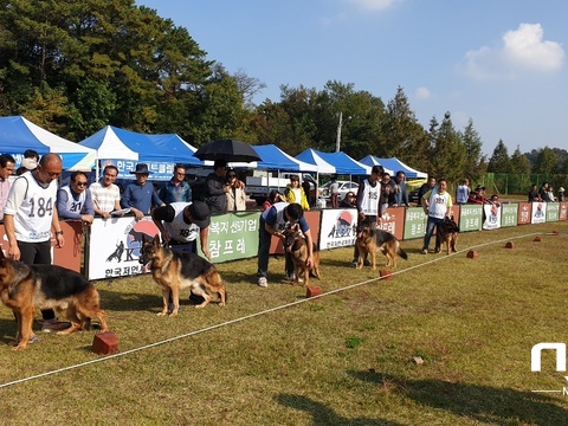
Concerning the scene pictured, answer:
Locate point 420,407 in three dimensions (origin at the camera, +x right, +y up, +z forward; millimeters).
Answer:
(1133, -1617, 4102)

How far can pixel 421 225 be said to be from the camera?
17.2 meters

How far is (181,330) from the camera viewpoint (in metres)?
5.96

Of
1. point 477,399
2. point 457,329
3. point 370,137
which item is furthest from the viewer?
point 370,137

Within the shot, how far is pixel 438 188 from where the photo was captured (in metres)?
13.1

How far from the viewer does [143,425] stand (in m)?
3.63

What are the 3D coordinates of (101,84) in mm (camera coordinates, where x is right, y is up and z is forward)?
(-16053, 11267, 42582)

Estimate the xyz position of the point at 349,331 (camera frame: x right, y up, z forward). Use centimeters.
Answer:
(82, -149, 615)

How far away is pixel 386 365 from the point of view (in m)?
5.06

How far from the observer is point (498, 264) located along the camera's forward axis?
465 inches

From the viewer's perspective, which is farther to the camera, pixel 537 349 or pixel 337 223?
pixel 337 223

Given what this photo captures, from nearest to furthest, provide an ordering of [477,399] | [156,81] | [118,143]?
[477,399], [118,143], [156,81]

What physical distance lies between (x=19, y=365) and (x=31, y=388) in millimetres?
663

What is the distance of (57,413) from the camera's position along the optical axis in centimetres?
373

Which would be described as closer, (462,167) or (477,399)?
(477,399)

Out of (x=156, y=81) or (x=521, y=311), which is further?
(x=156, y=81)

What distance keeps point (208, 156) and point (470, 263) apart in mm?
6803

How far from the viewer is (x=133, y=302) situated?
7285mm

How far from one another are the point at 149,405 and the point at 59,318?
2484 mm

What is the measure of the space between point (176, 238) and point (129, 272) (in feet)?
7.79

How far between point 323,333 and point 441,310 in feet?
7.47

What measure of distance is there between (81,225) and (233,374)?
466 centimetres

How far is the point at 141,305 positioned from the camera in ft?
23.4
